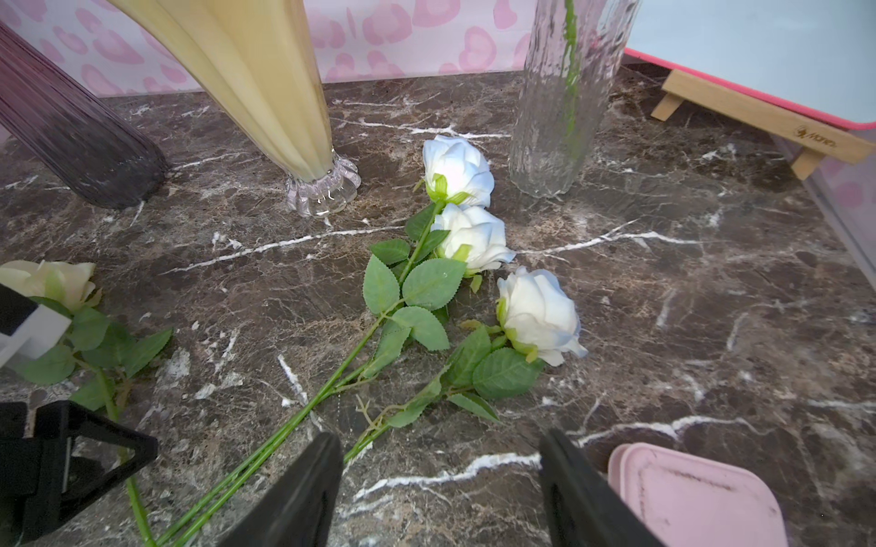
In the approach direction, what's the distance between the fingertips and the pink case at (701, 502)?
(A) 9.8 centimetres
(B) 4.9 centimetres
(B) 4.9 centimetres
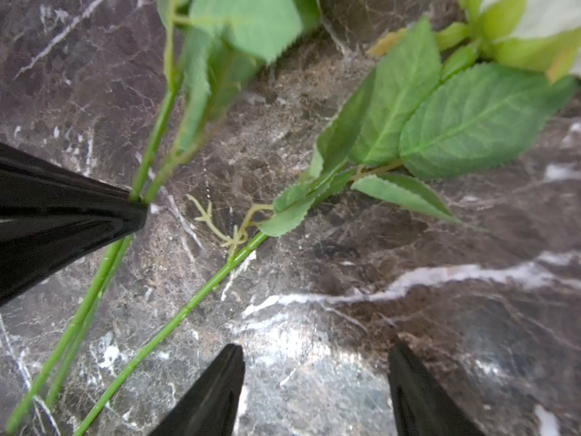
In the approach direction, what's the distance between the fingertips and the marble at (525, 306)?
1.4 centimetres
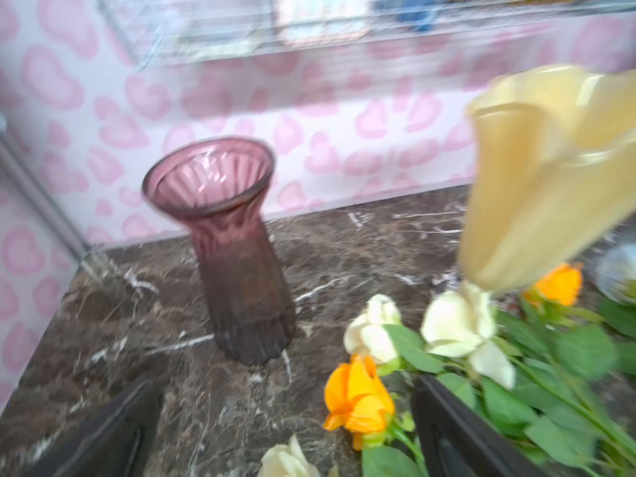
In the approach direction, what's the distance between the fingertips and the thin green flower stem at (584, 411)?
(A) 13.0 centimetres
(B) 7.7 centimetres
(B) 7.7 centimetres
